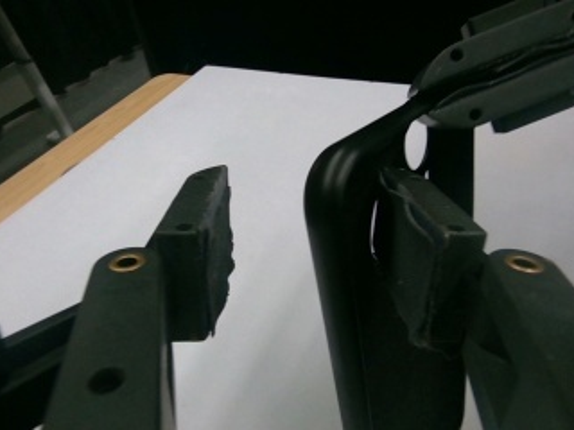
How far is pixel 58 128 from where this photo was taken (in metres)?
1.660

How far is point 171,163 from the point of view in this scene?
1.335 feet

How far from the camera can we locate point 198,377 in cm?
23.8

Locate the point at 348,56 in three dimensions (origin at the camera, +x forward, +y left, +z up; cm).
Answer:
(117.3, -18.5, 47.8)

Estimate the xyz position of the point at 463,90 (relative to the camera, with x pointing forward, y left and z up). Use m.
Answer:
(0.106, -0.048, 0.034)

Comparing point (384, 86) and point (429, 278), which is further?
point (384, 86)

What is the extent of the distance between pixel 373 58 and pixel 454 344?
1173 millimetres

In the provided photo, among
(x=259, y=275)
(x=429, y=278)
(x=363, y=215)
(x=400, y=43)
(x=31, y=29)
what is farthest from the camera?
(x=31, y=29)

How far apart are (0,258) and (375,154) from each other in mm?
358

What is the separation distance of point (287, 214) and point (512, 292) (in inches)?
10.62

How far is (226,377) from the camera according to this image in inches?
9.32

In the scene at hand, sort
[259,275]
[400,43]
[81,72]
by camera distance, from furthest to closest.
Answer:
[81,72] → [400,43] → [259,275]

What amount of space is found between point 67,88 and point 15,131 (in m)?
0.384

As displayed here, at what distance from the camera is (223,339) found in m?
0.255

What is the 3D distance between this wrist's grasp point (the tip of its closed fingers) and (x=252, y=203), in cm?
24.1

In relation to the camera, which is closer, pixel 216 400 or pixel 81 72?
pixel 216 400

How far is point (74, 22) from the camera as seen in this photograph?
79.92 inches

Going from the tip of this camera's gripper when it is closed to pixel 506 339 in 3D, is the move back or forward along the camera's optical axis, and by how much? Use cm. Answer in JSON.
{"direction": "back", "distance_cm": 4.6}

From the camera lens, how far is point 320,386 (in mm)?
227

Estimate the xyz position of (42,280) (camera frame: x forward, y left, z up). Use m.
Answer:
(0.309, 0.198, -0.053)

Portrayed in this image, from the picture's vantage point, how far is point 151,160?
1.366 feet

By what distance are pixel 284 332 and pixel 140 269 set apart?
19.4cm

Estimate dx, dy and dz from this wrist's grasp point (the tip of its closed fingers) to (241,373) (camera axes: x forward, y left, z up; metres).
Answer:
(0.125, 0.035, -0.095)

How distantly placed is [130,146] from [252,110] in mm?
149

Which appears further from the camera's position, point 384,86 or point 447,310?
point 384,86

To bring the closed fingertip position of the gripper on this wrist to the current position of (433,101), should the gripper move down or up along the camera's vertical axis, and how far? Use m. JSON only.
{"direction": "up", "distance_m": 0.034}

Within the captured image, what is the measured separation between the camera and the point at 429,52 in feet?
3.393
